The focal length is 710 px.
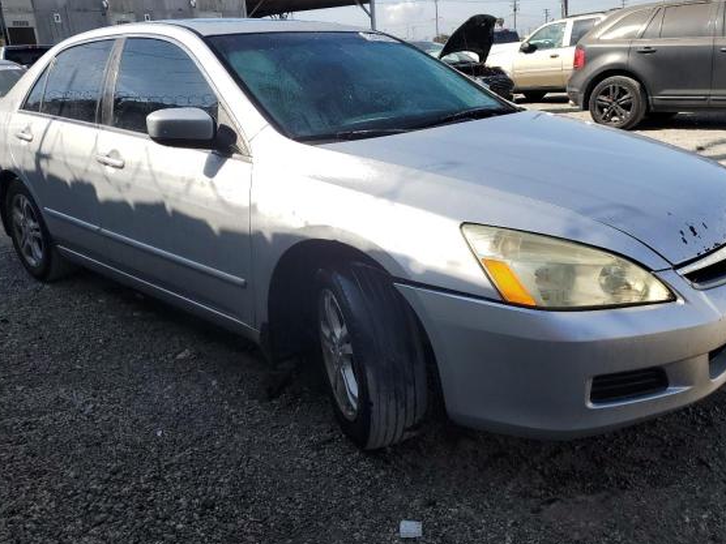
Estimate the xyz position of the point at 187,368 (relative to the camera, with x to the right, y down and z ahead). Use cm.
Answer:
(-82, 45, 334)

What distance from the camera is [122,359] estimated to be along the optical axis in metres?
3.49

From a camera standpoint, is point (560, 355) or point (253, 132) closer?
point (560, 355)

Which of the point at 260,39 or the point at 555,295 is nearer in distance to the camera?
the point at 555,295

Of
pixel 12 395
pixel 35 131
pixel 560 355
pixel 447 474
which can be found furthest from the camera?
pixel 35 131

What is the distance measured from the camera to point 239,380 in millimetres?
3204

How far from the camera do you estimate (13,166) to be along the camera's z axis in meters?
4.42

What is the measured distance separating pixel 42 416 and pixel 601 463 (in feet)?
7.26

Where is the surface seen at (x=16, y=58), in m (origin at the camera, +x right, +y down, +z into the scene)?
(-6.79, -4.20, 14.10)

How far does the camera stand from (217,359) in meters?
3.42

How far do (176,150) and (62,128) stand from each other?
1228 millimetres

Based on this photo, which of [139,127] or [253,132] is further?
[139,127]

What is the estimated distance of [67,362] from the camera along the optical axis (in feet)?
11.5

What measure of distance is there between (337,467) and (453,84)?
6.55 feet

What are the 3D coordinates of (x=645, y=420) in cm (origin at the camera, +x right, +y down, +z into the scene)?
(83, 44, 206)

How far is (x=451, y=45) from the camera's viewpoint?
717 cm

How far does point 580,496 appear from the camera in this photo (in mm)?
2251

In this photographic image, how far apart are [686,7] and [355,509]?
8684 mm

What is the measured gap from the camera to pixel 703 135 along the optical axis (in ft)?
29.2

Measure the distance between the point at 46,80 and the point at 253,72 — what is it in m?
1.94

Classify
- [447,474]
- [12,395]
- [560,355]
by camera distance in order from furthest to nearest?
[12,395] → [447,474] → [560,355]

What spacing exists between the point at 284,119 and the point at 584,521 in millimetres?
1780

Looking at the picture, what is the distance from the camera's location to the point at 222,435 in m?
2.76
